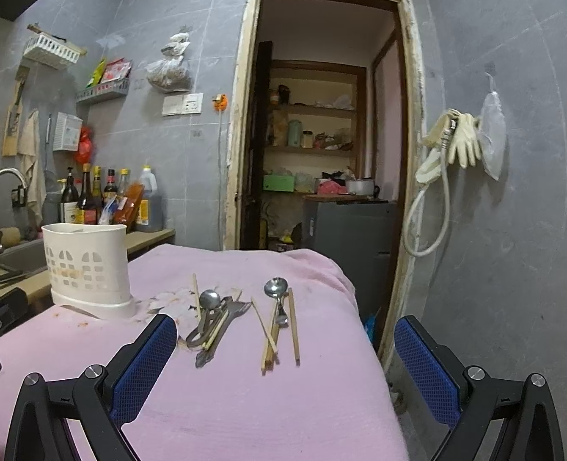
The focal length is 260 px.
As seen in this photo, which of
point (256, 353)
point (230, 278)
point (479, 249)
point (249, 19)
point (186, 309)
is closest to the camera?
point (256, 353)

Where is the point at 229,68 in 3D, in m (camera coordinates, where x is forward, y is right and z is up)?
(0.883, -0.213, 0.650)

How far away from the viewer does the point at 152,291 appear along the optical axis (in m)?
0.41

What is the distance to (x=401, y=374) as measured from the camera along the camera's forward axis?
1.02 meters

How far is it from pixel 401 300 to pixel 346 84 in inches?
79.92

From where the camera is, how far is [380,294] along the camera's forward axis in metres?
1.40

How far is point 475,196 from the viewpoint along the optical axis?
27.14 inches

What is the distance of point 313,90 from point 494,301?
222.9 centimetres

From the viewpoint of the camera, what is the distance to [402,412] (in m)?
0.86

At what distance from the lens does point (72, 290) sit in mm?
290

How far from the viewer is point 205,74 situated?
34.90 inches

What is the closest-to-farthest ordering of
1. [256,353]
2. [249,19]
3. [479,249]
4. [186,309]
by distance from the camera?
[256,353], [186,309], [479,249], [249,19]

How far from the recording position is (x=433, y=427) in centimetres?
61.7

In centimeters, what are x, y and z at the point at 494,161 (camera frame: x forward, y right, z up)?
(52.4, 58.1, 19.9)

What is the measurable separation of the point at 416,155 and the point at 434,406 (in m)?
1.05

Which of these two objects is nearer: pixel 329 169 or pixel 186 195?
pixel 186 195

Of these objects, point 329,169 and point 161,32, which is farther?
point 329,169

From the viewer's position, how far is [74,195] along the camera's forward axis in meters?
0.80

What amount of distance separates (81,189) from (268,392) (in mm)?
1114

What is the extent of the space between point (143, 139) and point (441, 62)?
52.27 inches

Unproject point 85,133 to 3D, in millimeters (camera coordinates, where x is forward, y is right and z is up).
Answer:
(857, -887, 449)

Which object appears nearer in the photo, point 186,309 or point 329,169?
point 186,309

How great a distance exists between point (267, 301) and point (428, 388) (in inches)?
14.58
